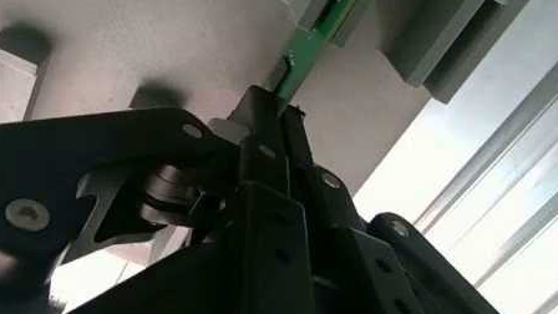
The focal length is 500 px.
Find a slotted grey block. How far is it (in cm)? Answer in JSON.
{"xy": [472, 6], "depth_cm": 12.8}
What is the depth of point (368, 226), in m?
0.123
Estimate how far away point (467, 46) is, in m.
0.135
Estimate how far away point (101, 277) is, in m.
0.223
